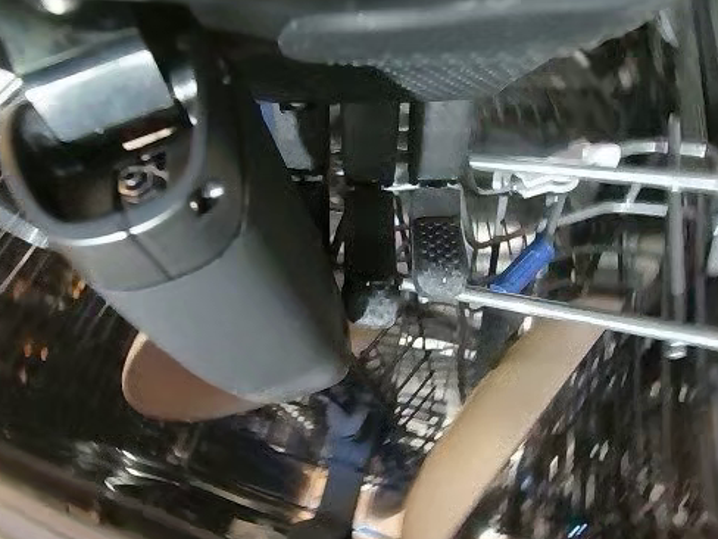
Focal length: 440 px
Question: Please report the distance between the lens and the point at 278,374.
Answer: 9.2 centimetres.

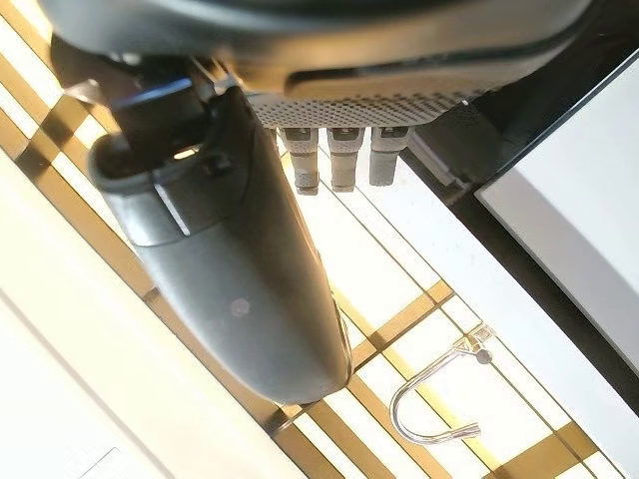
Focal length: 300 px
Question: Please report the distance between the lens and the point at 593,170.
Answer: 26.8 centimetres.

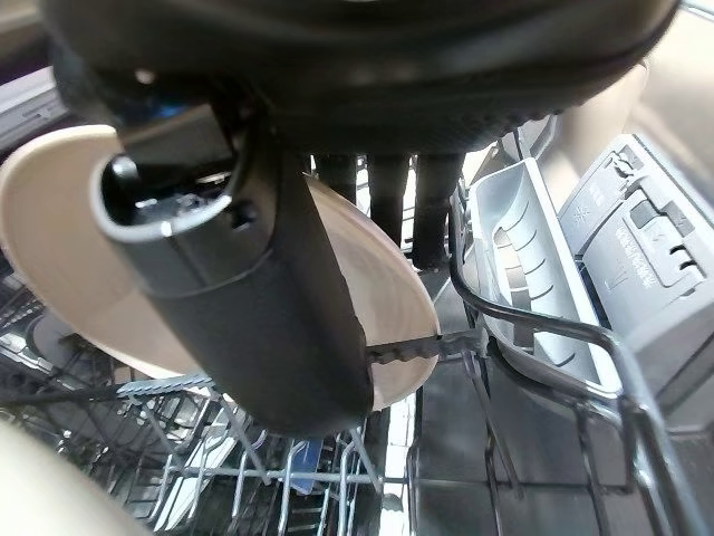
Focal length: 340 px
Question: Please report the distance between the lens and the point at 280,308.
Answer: 6.4 centimetres.

